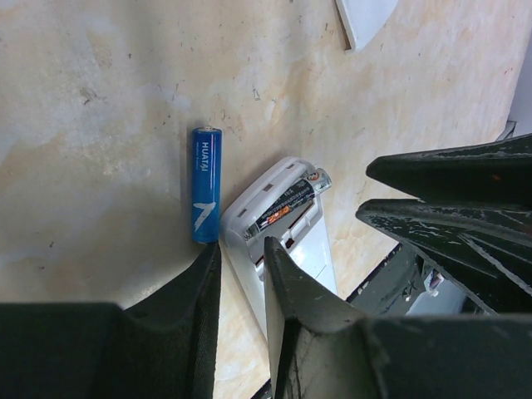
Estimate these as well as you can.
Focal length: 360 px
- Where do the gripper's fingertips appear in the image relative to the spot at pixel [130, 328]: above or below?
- Above.
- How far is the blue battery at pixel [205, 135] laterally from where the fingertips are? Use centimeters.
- 1.3 centimeters left.
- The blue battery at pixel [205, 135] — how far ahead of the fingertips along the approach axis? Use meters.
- 0.015 meters.
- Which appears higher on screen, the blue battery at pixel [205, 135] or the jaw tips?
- The blue battery at pixel [205, 135].
